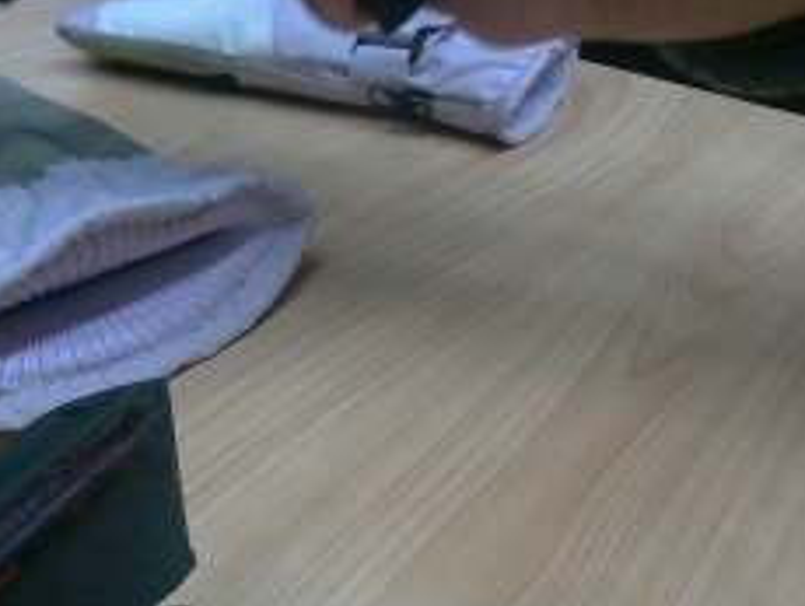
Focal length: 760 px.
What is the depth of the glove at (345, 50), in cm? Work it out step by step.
True size ~ 22.0 cm
Edge pixels: (108, 0), (564, 97)
Size in the image = sqrt((564 - 108)**2 + (97 - 0)**2) = 466 px
Depth = focal length * true size / size in the image = 760 * 22.0 / 466 = 35.9 cm
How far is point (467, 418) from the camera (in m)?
0.187
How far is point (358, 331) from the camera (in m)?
0.213
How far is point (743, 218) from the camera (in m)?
0.281
